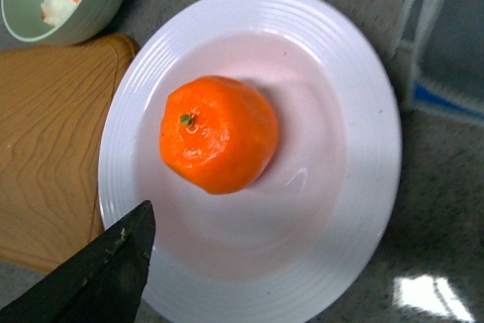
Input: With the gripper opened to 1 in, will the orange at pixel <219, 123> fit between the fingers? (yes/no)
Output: No
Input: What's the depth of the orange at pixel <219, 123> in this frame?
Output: It's 22.1 cm away.
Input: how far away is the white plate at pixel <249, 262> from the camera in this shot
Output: Its depth is about 23.7 cm.
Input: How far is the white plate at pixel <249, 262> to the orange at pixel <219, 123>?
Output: Best guess: 8.6 cm.
